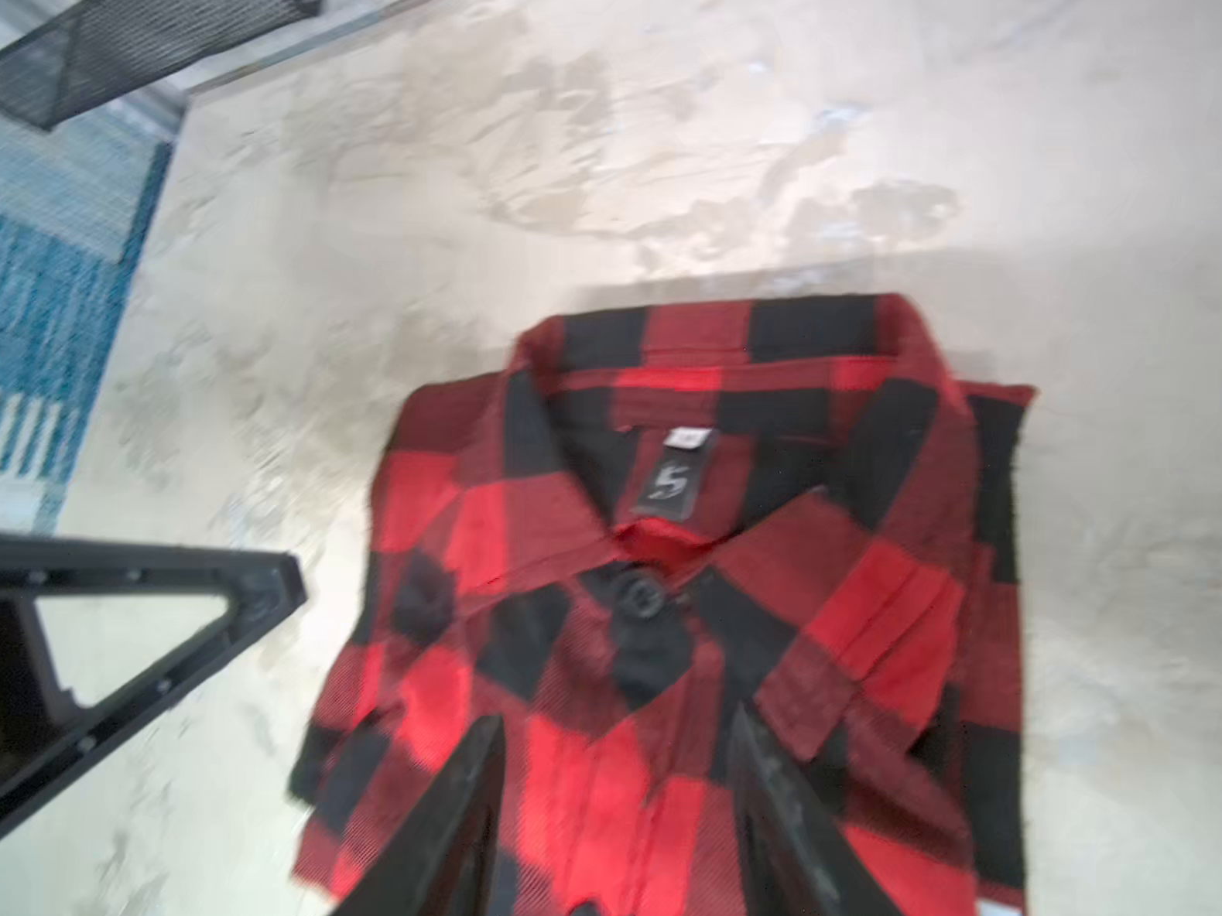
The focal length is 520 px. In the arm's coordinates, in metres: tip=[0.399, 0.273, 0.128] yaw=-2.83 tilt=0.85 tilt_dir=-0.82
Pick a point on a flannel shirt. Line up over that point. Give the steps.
Flannel shirt: at (834, 569)
Going straight down, the gripper lands at: (712, 700)
Error right in the picture ≈ 0.038 m
Error up in the picture ≈ 0.034 m
Picture right, in the arm's axes = (cos(yaw), sin(yaw)) = (cos(-2.83), sin(-2.83)) = (-0.952, -0.307)
Picture up, in the arm's axes = (-sin(yaw), cos(yaw)) = (0.307, -0.952)
Move = error right × picture right + error up × picture up = 0.038 × (-0.952, -0.307) + 0.034 × (0.307, -0.952) = (-0.026, -0.044) m
Goal = tip + move = (0.399, 0.273) + (-0.026, -0.044) = (0.373, 0.229) m
Distance to move = √((-0.026)² + (-0.044)²) = 0.051 m
Lined up before moving (within 0.02 m)? 0.051 ≥ 0.02, so no
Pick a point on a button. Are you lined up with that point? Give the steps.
Button: at (638, 586)
Going straight down, the gripper lands at: (712, 700)
Error right in the picture ≈ -0.019 m
Error up in the picture ≈ 0.030 m
Picture right, in the arm's axes = (cos(yaw), sin(yaw)) = (cos(-2.83), sin(-2.83)) = (-0.952, -0.307)
Picture up, in the arm's axes = (-sin(yaw), cos(yaw)) = (0.307, -0.952)
Move = error right × picture right + error up × picture up = -0.019 × (-0.952, -0.307) + 0.030 × (0.307, -0.952) = (0.027, -0.023) m
Goal = tip + move = (0.399, 0.273) + (0.027, -0.023) = (0.426, 0.250) m
Distance to move = √(0.027² + (-0.023)²) = 0.035 m
Lined up (within 0.02 m)? 0.035 ≥ 0.02, so no
